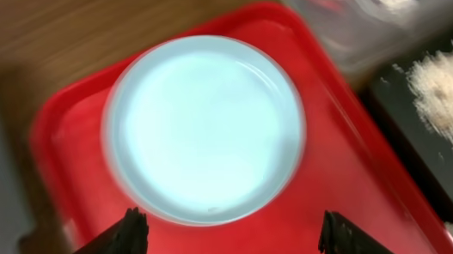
The left-right offset of the white plate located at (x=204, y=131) with respect to the end effector is 3.2 centimetres left.
Counting only the direction the gripper points, the white plate is ahead of the jaw tips by 17.8 centimetres.
